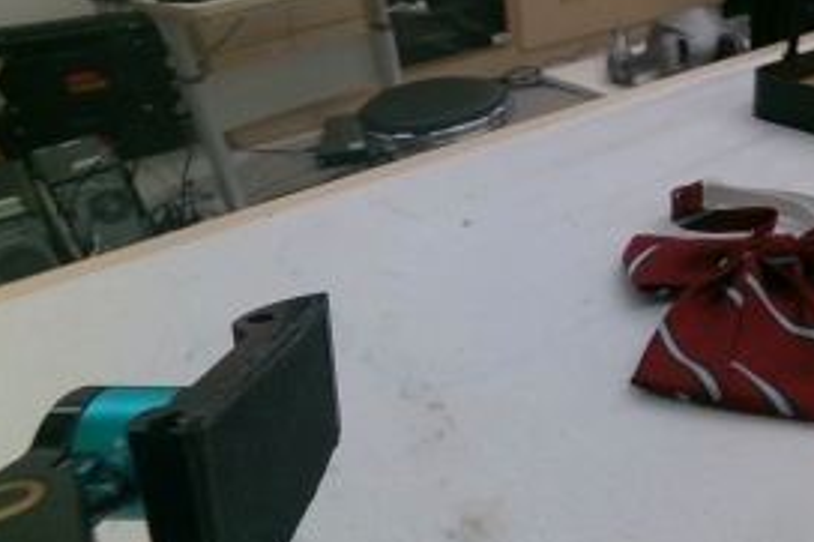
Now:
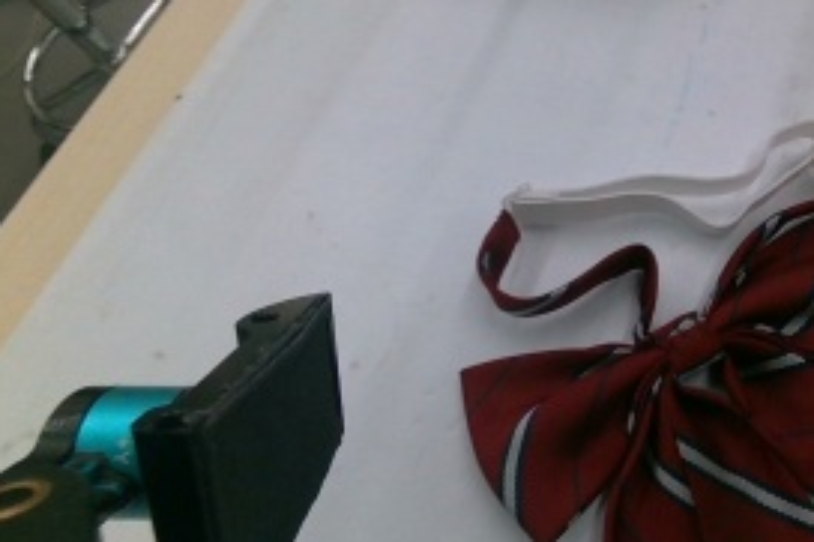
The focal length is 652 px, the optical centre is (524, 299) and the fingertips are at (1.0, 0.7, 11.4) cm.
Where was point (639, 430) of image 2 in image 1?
[726, 267]
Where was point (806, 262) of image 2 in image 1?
out of view
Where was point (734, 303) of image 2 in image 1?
out of view
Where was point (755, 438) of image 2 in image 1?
[798, 296]
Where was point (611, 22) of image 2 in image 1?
[812, 157]
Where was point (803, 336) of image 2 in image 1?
out of view
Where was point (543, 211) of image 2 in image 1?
[723, 192]
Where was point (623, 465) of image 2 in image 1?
[708, 277]
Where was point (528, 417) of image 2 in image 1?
[662, 244]
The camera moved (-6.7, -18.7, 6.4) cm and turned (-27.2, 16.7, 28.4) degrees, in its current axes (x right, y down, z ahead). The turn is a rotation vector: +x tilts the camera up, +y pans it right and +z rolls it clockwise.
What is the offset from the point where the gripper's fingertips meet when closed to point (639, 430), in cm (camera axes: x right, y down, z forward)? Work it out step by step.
Match in image 1: (726, 267)
Lens distortion: small
Without the rotation = (726, 267) rotated by (27.2, -16.7, -28.4) degrees = (423, -119)
Disparity in y = -119 - 430 = -549 px
Pixels from centre = -119 - 299 = -418 px
Depth = (focal length · move down - pixels from centre · move ahead) / disparity = (652 · (-18.7) - (-418) · 6.4) / (-549) = (-12192.4 - (-2675.2)) / (-549) = -9517.2 / (-549) = 17.3 cm
Right of the camera = (x - centre x) · depth / focal length = (639 - 524) · 17.3 / 652 = 3.1 cm
Down from the camera = (y - centre y) · depth / focal length = (430 - 299) · 17.3 / 652 = 3.5 cm
Offset = (right, down, depth) - fingertips = (3.1, 3.5, 17.3) - (1.0, 0.7, 11.4) = (2.1, 2.8, 5.9) cm
Between the fingers? no
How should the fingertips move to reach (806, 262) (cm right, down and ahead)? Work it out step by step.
Match in image 1: out of view, so can't triangulate
Estimated depth ≈ 17.8 cm
Right of the camera = (x - centre x) · depth / focal length = (806 - 524) · 17.8 / 652 = 7.7 cm
Down from the camera = (y - centre y) · depth / focal length = (262 - 299) · 17.8 / 652 = -1.0 cm
Offset = (right, down, depth) - fingertips = (7.7, -1.0, 17.8) - (1.0, 0.7, 11.4) = (6.7, -1.7, 6.4) cm
Between the fingers? no
